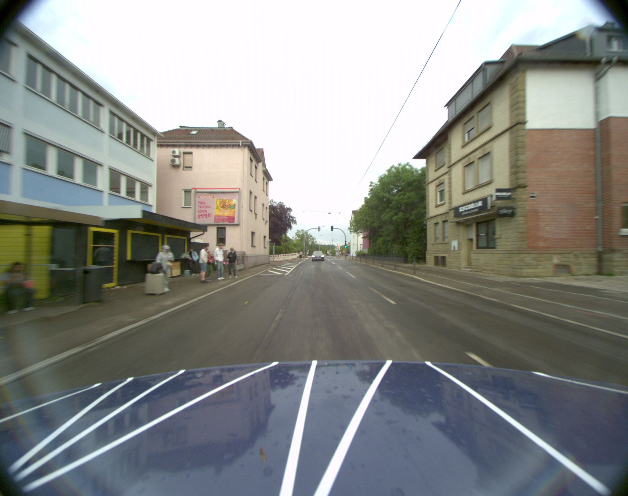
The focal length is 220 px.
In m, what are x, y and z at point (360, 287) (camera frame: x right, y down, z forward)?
(1.97, 1.61, 9.69)

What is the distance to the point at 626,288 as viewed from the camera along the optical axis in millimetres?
8312

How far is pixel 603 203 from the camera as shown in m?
10.8

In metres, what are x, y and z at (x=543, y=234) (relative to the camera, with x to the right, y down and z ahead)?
(11.38, -0.82, 11.00)

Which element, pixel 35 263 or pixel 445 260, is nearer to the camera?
pixel 35 263

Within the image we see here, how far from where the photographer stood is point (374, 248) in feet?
126

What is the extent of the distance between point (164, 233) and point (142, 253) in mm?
1665

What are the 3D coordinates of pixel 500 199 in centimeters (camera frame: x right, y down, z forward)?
(936, -257, 1111)

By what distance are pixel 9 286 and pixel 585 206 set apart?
21.7 m

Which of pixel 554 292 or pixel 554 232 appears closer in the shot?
pixel 554 292

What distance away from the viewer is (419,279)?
448 inches

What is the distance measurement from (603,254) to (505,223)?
4.29m

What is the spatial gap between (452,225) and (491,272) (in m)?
4.78

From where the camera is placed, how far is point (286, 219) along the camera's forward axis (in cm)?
4119

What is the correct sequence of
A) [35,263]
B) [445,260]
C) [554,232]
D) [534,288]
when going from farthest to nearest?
[445,260] → [554,232] → [534,288] → [35,263]

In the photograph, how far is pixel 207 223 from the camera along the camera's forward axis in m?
18.3

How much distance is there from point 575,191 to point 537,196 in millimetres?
1887

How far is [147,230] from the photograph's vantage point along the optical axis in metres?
10.1

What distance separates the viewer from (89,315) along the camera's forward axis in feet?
18.6

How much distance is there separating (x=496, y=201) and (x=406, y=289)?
7.02m

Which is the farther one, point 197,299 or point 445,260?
point 445,260

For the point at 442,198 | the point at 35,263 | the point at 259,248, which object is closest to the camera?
the point at 35,263

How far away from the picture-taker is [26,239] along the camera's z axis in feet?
19.0
